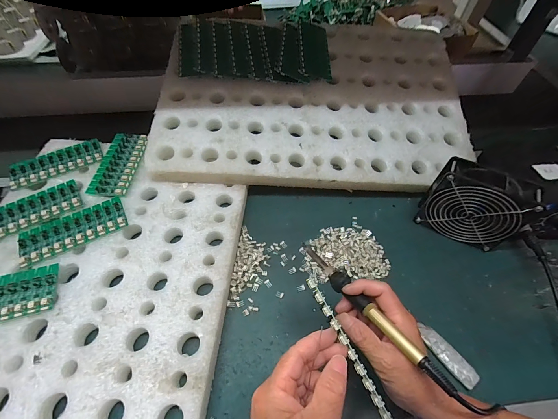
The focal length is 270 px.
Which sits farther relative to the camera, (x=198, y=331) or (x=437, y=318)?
(x=437, y=318)

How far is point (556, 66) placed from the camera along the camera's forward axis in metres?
0.816

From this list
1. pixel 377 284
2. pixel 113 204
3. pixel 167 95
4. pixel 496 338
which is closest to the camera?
pixel 377 284

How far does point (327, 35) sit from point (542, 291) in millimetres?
567

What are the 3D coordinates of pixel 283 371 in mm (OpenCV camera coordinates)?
(3, 128, 217)

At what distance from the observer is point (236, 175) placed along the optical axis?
43.4 centimetres

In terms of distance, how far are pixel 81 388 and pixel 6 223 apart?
0.900ft

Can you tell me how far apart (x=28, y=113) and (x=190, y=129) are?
449 millimetres

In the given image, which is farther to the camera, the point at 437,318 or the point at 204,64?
the point at 204,64

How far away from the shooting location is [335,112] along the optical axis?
493 mm

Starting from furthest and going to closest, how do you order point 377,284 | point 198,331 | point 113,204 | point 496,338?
point 113,204
point 496,338
point 198,331
point 377,284

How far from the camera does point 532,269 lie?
0.418 metres

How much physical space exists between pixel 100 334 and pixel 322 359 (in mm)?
262

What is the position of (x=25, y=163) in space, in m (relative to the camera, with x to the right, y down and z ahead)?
(-0.429, -0.078, 0.464)

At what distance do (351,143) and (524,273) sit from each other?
33.1cm

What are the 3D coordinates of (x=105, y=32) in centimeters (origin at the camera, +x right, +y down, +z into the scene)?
(-37.8, -38.6, 59.8)

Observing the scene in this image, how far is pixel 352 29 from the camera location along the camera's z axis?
57.2 centimetres

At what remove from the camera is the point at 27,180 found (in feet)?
1.446

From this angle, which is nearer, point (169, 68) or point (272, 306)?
point (272, 306)

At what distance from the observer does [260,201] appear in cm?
48.0

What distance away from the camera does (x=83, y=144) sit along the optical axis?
1.606 ft

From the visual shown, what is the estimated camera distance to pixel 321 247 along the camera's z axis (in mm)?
424

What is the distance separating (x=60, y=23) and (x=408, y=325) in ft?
2.831
